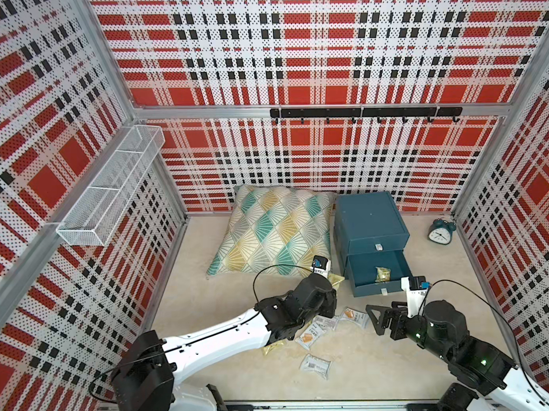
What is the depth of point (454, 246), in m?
1.118
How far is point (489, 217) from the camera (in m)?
1.073
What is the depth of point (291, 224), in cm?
98.6
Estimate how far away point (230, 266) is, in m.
0.945
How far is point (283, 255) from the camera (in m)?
0.941
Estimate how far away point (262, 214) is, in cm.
99.9
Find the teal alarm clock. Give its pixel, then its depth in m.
(440, 231), 1.099 m
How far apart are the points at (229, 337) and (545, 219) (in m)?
0.896
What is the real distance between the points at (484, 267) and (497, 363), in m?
0.686
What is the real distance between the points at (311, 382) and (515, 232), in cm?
79.6
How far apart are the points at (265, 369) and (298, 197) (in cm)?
58.8
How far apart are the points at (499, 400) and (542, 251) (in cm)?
52.8
